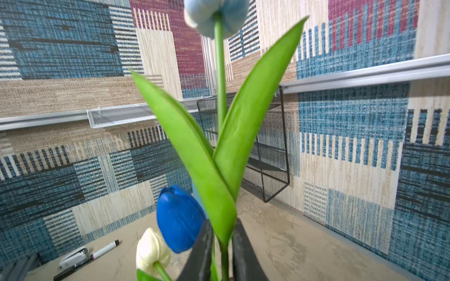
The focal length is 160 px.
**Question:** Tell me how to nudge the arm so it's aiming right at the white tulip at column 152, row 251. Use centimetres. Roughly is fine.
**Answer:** 7 to the left; 7 down

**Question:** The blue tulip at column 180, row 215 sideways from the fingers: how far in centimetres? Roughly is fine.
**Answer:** 3 to the left

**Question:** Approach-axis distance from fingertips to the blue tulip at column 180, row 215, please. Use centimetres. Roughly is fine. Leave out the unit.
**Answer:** 1

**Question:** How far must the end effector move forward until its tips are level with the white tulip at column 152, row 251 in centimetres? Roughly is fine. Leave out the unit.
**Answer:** 3

